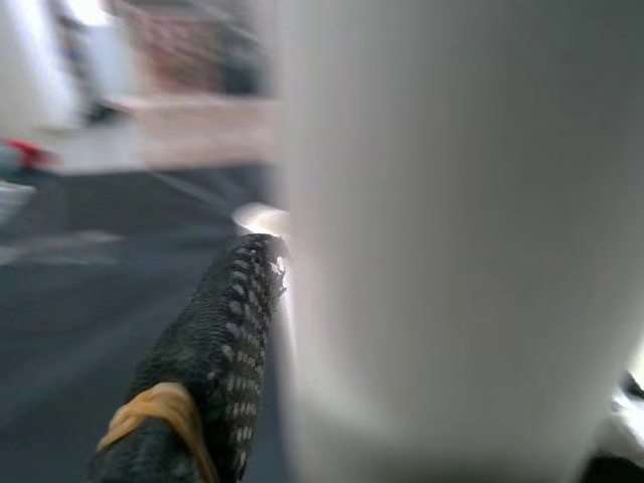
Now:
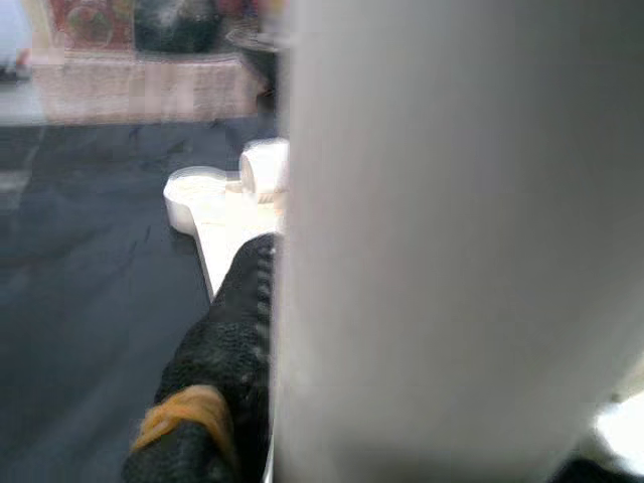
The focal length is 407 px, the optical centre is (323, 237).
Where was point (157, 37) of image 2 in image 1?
[241, 77]
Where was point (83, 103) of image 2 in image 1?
[177, 145]
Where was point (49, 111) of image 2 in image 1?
[150, 155]
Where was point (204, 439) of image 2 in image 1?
on the gripper
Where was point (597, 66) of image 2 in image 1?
out of view
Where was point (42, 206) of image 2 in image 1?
[137, 259]
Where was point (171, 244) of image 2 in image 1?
hidden
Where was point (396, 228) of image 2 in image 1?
out of view
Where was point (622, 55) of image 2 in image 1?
out of view
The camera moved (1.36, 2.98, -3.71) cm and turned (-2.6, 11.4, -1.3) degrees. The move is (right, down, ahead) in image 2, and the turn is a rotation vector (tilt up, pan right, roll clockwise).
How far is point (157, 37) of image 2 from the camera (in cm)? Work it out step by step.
In image 1: (241, 77)
Lens distortion: small
Without the rotation = (241, 77) rotated by (2.6, -11.4, 1.3) degrees = (154, 41)
Parallax in y = 41 − 37 = 4 px, too small to triangulate
Estimated depth ≈ 92.2 cm
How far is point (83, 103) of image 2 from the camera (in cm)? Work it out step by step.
In image 1: (177, 145)
Lens distortion: small
Without the rotation = (177, 145) rotated by (2.6, -11.4, 1.3) degrees = (77, 110)
Parallax in y = 110 − 103 = 7 px, too small to triangulate
Estimated depth ≈ 92.0 cm
